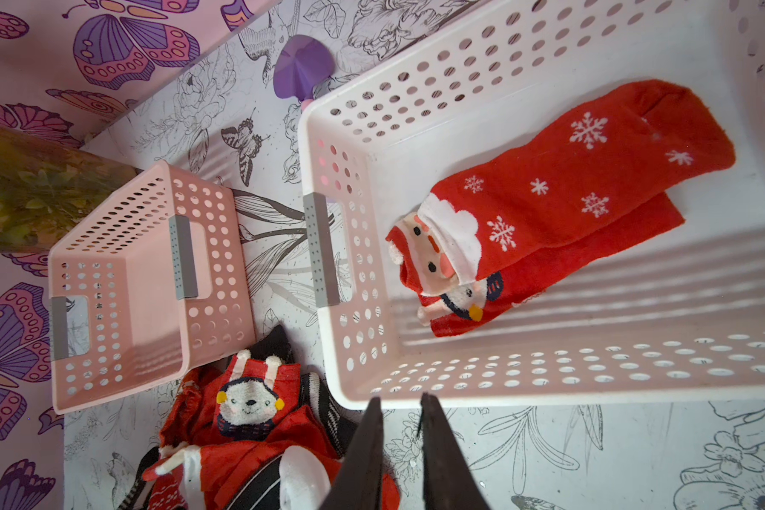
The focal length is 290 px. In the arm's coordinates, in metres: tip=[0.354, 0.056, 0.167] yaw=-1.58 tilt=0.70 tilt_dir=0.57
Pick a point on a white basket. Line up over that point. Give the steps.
White basket: at (688, 318)
Going straight down, the gripper lands at: (482, 338)
Offset right in the picture: about 0.129 m
Offset up in the picture: about 0.021 m
Picture right, in the arm's axes = (cos(yaw), sin(yaw)) = (cos(-1.58), sin(-1.58)) = (-0.009, -1.000)
Picture up, in the arm's axes = (-sin(yaw), cos(yaw)) = (1.000, -0.009)
Move = offset right * picture right + offset up * picture up = 0.129 * (-0.009, -1.000) + 0.021 * (1.000, -0.009) = (0.020, -0.129) m
Target = tip + move = (0.354, 0.056) + (0.020, -0.129) = (0.374, -0.073) m
Distance to move = sqrt(0.020^2 + (-0.129)^2) = 0.131 m
Already lined up (within 0.02 m)? 0.131 >= 0.02, so no
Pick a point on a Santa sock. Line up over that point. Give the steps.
Santa sock: at (643, 137)
Going straight down, the gripper lands at: (482, 338)
Offset right in the picture: about 0.104 m
Offset up in the picture: about 0.124 m
Picture right, in the arm's axes = (cos(yaw), sin(yaw)) = (cos(-1.58), sin(-1.58)) = (-0.009, -1.000)
Picture up, in the arm's axes = (-sin(yaw), cos(yaw)) = (1.000, -0.009)
Move = offset right * picture right + offset up * picture up = 0.104 * (-0.009, -1.000) + 0.124 * (1.000, -0.009) = (0.123, -0.105) m
Target = tip + move = (0.354, 0.056) + (0.123, -0.105) = (0.477, -0.049) m
Distance to move = sqrt(0.123^2 + (-0.105)^2) = 0.162 m
Already lined up (within 0.02 m)? 0.162 >= 0.02, so no
